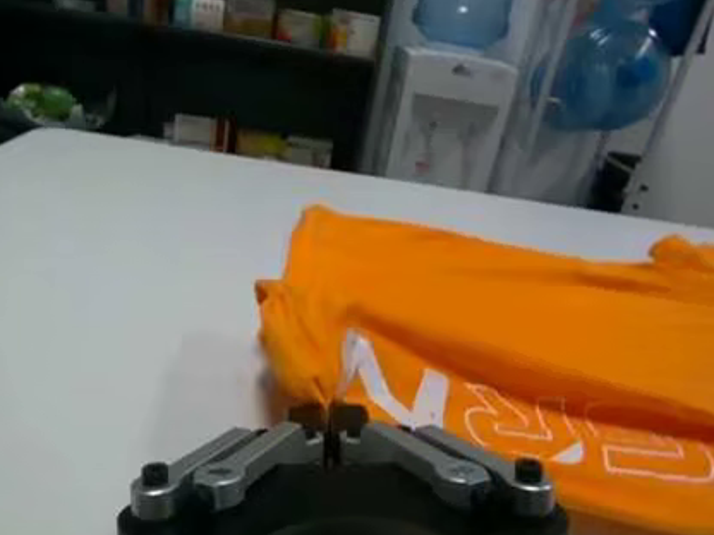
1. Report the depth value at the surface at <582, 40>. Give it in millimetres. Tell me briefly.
Relative to the camera, the surface at <582, 40> sits at a depth of 1595mm.
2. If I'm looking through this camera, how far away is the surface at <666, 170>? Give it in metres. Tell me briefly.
In camera coordinates, the surface at <666, 170> has a depth of 2.043m.
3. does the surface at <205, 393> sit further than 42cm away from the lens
No
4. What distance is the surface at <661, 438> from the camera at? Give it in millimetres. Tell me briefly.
The surface at <661, 438> is at a depth of 297mm.
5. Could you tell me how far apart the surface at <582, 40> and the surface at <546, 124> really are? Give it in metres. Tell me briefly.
The estimated distance from the surface at <546, 124> to the surface at <582, 40> is 0.352m.
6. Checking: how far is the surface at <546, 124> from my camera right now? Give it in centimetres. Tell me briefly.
Relative to the camera, the surface at <546, 124> sits at a depth of 191.7cm.
